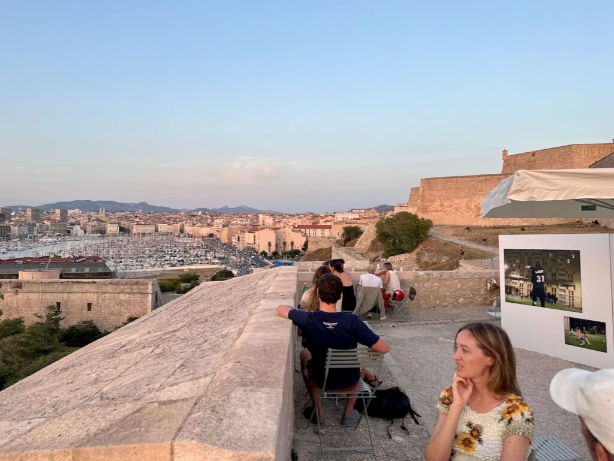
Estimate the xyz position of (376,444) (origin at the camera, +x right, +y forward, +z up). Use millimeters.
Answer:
(533, 3162, -1634)

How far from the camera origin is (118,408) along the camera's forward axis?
2.19 metres

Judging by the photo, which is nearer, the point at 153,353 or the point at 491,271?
the point at 153,353

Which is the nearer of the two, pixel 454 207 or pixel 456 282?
pixel 456 282

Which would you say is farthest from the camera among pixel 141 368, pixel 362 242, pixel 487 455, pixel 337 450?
pixel 362 242

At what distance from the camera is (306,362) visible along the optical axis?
3.70 m

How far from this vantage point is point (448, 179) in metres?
45.8

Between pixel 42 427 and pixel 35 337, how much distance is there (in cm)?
2422

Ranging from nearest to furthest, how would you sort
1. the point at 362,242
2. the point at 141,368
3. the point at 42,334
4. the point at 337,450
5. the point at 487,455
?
1. the point at 487,455
2. the point at 337,450
3. the point at 141,368
4. the point at 42,334
5. the point at 362,242

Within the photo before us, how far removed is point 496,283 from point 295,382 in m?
6.31

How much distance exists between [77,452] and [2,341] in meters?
25.3

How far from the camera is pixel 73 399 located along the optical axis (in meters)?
2.93

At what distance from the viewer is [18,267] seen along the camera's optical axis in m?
39.8

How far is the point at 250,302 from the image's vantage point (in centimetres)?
525

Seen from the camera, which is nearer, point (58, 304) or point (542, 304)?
point (542, 304)

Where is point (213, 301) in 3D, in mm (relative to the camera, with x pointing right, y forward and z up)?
(-1518, 6699, -1144)

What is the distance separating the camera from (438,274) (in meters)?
9.17

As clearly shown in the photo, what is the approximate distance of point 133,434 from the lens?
1685mm

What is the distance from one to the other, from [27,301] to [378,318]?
2630 centimetres

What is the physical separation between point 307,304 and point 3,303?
29.0 meters

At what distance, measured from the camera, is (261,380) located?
221cm

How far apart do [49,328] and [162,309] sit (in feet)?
68.2

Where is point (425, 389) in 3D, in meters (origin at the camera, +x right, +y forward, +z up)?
(1.25, 4.37, -1.68)
